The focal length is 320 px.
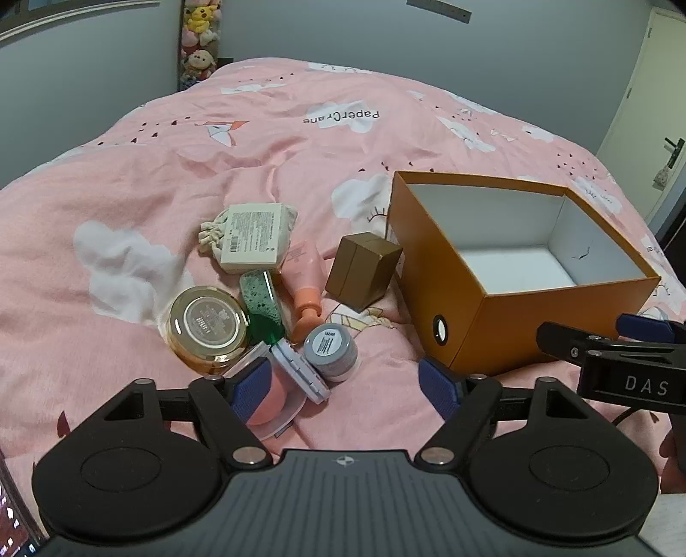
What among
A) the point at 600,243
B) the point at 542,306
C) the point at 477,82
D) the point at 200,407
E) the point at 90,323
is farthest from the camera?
the point at 477,82

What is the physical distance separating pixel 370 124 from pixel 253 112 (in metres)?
0.26

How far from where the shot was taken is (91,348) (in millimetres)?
160

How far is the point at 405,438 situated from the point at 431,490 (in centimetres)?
18.7

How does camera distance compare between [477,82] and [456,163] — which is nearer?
[456,163]

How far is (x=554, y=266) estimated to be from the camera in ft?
1.40

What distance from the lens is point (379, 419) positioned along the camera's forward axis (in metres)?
0.23

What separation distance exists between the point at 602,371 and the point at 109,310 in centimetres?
31.0

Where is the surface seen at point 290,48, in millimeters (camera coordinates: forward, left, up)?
(1667, 354, 1567)

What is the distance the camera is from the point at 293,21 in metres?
1.52

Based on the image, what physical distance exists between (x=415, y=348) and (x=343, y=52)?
2.11 metres

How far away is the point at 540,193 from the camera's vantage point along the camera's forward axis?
15.48 inches

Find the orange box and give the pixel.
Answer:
(455, 291)

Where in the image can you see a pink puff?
(275, 399)

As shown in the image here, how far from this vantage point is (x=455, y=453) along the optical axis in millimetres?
61

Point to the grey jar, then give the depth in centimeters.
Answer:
[332, 349], 24.9 centimeters

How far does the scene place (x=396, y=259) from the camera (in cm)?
30.0

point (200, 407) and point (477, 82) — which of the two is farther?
point (477, 82)

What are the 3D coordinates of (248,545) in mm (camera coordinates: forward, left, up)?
(37, 15, -41)

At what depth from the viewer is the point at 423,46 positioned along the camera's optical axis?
1614 mm
